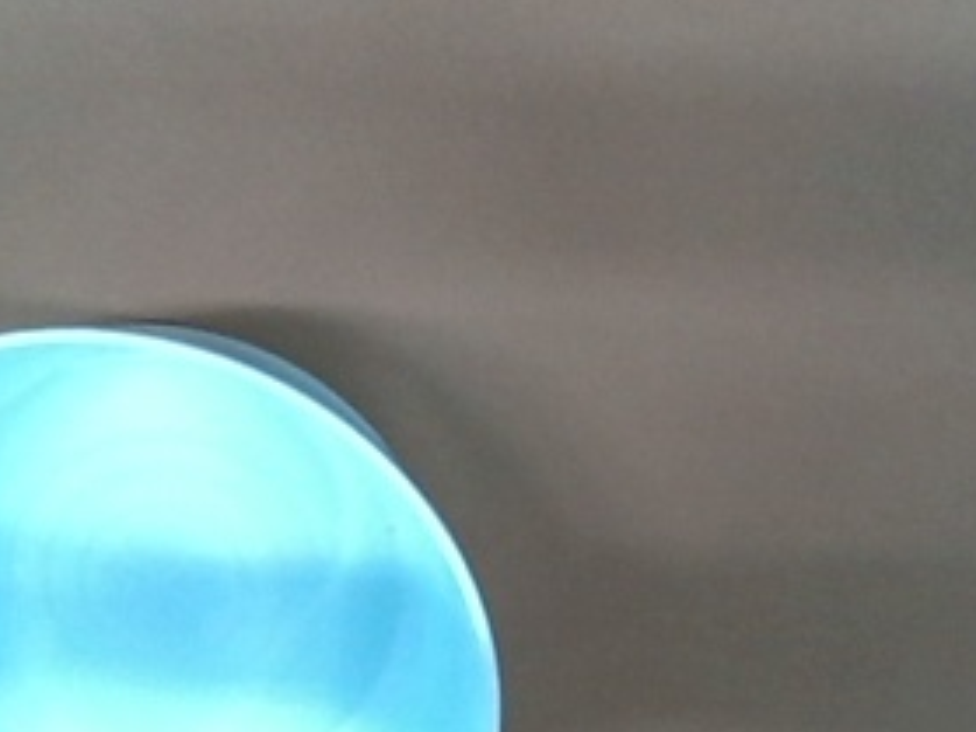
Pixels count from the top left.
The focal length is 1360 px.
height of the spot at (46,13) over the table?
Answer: 0 mm
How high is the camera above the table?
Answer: 225 mm
